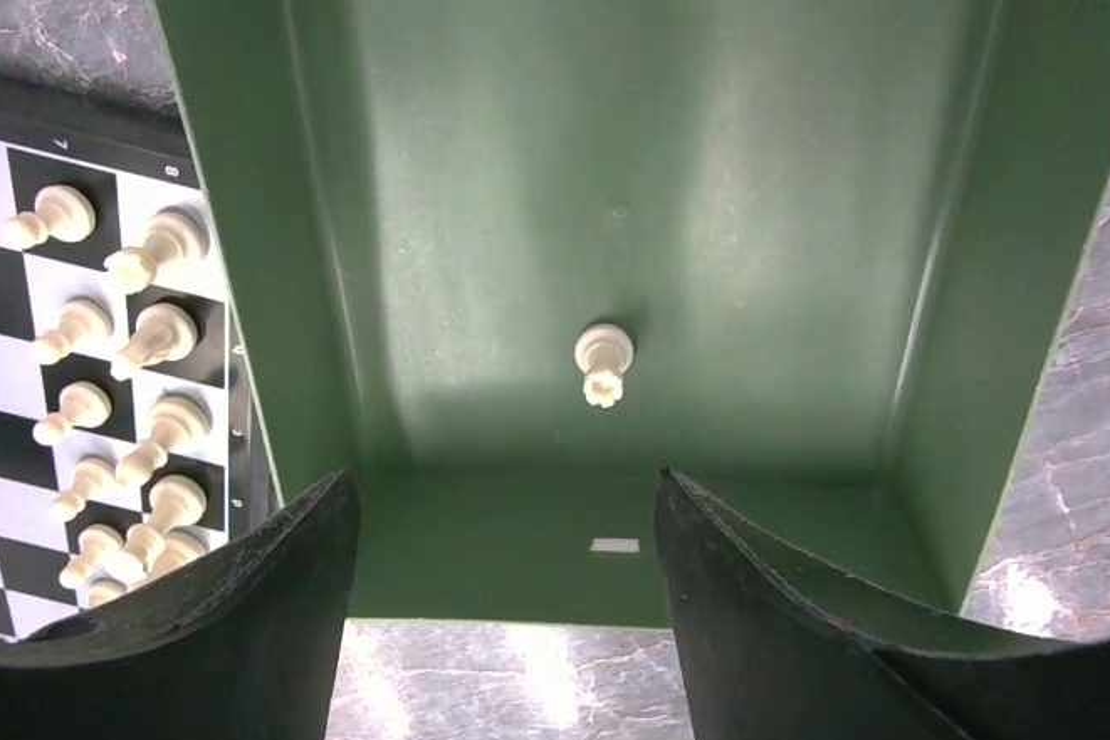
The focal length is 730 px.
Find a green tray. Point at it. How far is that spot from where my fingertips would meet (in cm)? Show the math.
Where the fingertips would meet: at (505, 490), depth ≈ 14.9 cm
Green tray: at (513, 168), depth ≈ 20.1 cm
Ahead = object depth − fingertip depth = 20.1 − 14.9 = 5.2 cm
Right of the fingertips ≈ 0.1 cm
Down from the fingertips ≈ -8.3 cm
Straight-line distance = √(ahead² + right² + down²) = √(5.2² + 0.1² + (-8.3)²) = 9.8 cm
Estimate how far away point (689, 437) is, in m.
0.238
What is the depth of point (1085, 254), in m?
0.139
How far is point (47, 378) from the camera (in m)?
0.239
